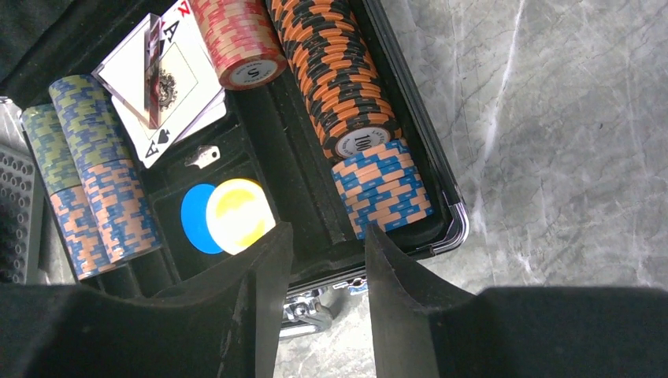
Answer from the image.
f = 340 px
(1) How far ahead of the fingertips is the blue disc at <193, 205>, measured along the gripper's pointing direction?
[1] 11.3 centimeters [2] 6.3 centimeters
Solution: 2
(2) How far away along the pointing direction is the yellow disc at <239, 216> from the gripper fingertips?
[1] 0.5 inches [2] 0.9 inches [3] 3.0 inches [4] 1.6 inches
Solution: 4
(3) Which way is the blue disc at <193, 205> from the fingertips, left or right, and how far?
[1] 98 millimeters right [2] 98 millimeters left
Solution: 2
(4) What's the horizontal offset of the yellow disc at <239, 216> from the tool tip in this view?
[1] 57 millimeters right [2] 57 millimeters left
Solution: 2
